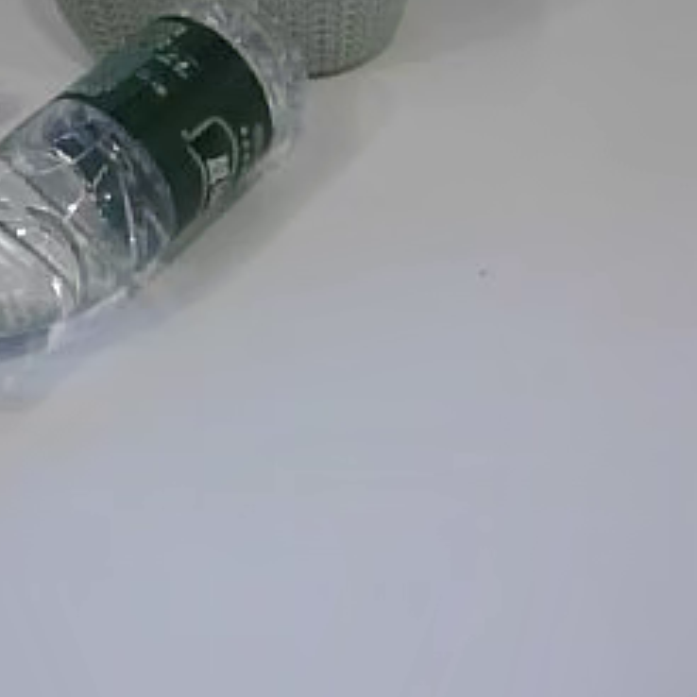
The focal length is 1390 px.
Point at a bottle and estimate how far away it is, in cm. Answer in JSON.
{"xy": [128, 165], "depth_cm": 43.6}
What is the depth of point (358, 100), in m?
0.527
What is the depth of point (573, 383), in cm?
43.4
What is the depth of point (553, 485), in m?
0.409
